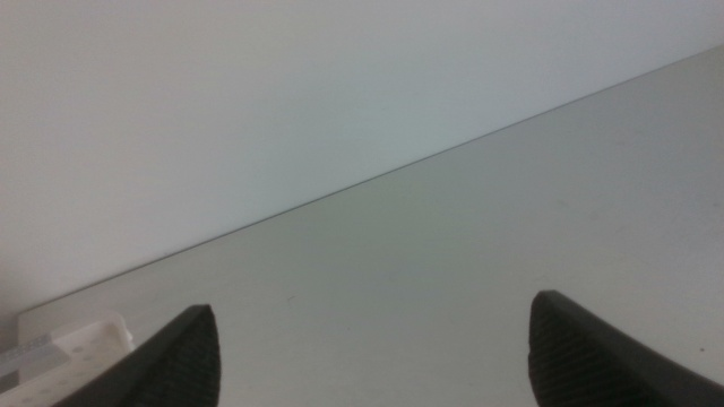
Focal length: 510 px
is the dustbin at <68, 344> closer than 24 cm to the camera
=> No
Depth to the spot at pixel <244, 143>, please. In cm, please. Digits only.
=> 53.7
If you stretched a string from the spot at pixel <655, 320> straight to the dustbin at <68, 344>, how long would it be, in cm? Digits only.
=> 53.4
What distance separates the spot at pixel <455, 136> from the camera, in cm? Digits only.
=> 66.5
Please determine how far apart the spot at pixel <496, 35> and the spot at pixel <244, 143> are. In cm, please. Digits only.
=> 29.7
Give the 3D distance separating the spot at pixel <279, 165> and the spot at pixel <455, 136>. In cm, please. Digits only.
=> 23.4
Tell me if the spot at pixel <655, 320> is beyond 100 cm from the camera.
=> No
If you measured straight from the spot at pixel <54, 247> to the spot at pixel <492, 72> with a ruler, what would you get, in cm? Digits only.
=> 52.2
